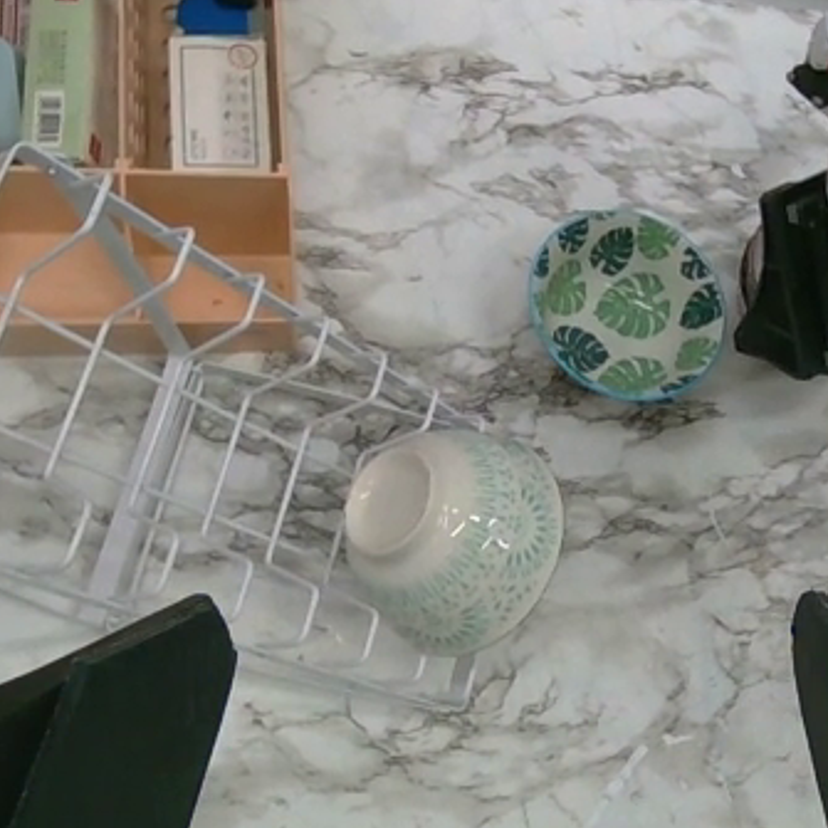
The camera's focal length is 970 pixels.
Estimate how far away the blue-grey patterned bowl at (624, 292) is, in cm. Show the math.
Real size: about 11.5 cm
Edge pixels: (627, 211), (627, 399)
Apparent size = 399 - 211 = 188 px
Depth = focal length * real size / apparent size = 970 * 11.5 / 188 = 59.3 cm
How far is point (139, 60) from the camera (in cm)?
55.5
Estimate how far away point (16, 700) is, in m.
0.10
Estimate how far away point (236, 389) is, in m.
0.56
